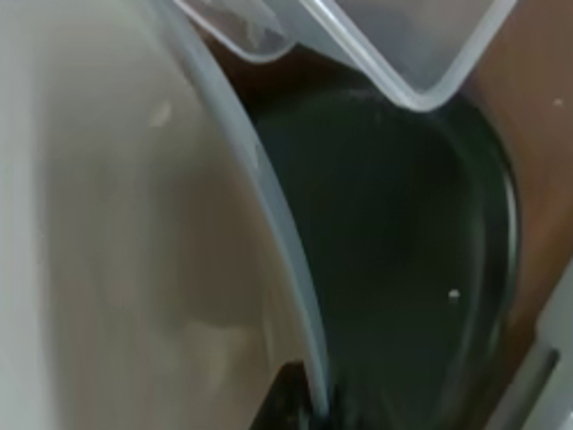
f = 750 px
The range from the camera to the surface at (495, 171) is 45.4 cm.
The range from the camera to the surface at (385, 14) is 26.2 cm.
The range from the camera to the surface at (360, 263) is 41.3 cm.
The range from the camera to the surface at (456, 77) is 23.4 cm.
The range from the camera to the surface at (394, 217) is 41.8 cm.
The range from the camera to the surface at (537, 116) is 49.1 cm.
